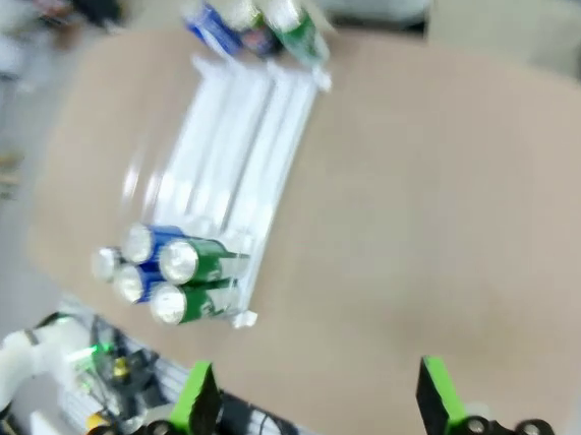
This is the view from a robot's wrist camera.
In this image, is the green can @ 193,260 narrower than 9 cm?
yes
How far from the camera would you say the green can @ 193,260 is?
39.3 cm
